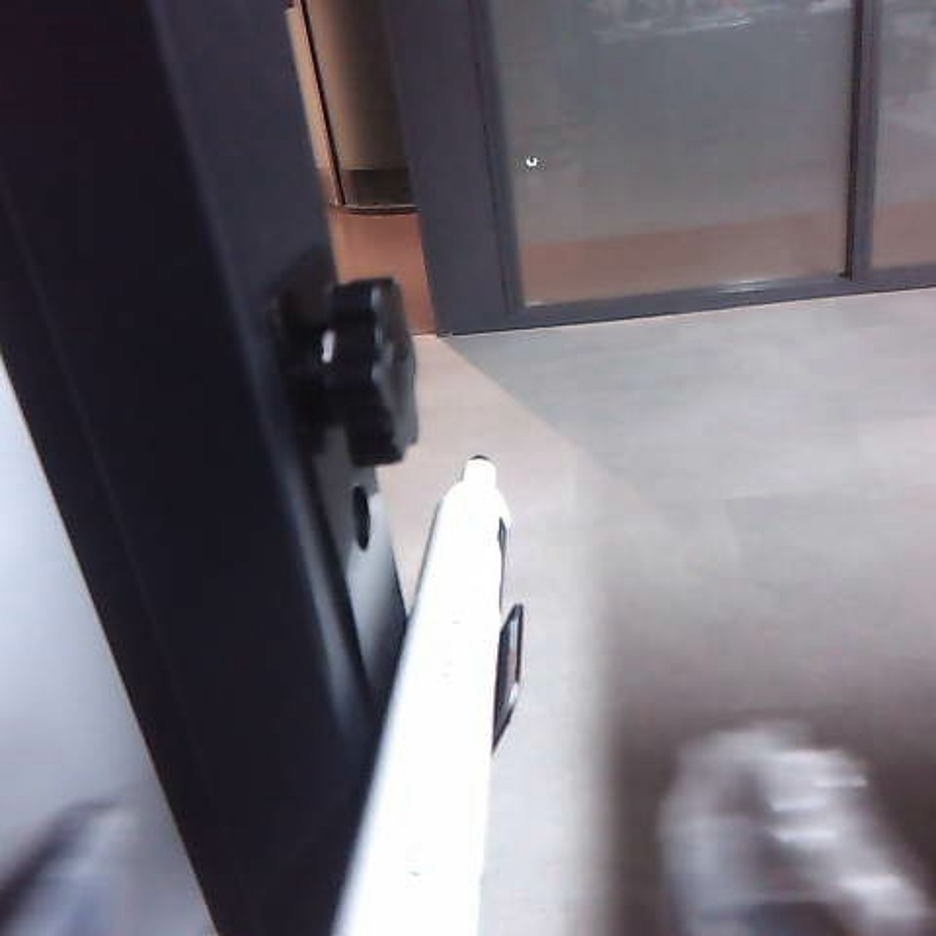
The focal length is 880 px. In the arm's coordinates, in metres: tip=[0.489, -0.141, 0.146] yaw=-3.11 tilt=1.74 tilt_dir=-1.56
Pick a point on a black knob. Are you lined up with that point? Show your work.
Black knob: pixel (361, 369)
Where the gripper would land, going straight down: (405, 855)
Error right in the image ≈ 0.001 m
Error up in the image ≈ 0.024 m
Image right, in the arm's axes = (cos(yaw), sin(yaw)) = (cos(-3.11), sin(-3.11)) = (-1.000, -0.032)
Image up, in the arm's axes = (-sin(yaw), cos(yaw)) = (0.032, -1.000)
Move = error right · image right + error up · image up = 0.001 · (-1.000, -0.032) + 0.024 · (0.032, -1.000) = (0.000, -0.024) m
Target = tip + move = (0.489, -0.141) + (0.000, -0.024) = (0.489, -0.165) m
Length of the move = √(0.000² + (-0.024)²) = 0.024 m
Lined up (within 0.02 m)? 0.024 ≥ 0.02, so no
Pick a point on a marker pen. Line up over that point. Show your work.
Marker pen: pixel (439, 681)
Where the gripper would land, going straight down: (405, 855)
Error right in the image ≈ 0.003 m
Error up in the image ≈ 0.028 m
Image right, in the arm's axes = (cos(yaw), sin(yaw)) = (cos(-3.11), sin(-3.11)) = (-1.000, -0.032)
Image up, in the arm's axes = (-sin(yaw), cos(yaw)) = (0.032, -1.000)
Move = error right · image right + error up · image up = 0.003 · (-1.000, -0.032) + 0.028 · (0.032, -1.000) = (-0.002, -0.028) m
Target = tip + move = (0.489, -0.141) + (-0.002, -0.028) = (0.487, -0.169) m
Length of the move = √((-0.002)² + (-0.028)²) = 0.028 m
Lined up before the move (within 0.02 m)? 0.028 ≥ 0.02, so no
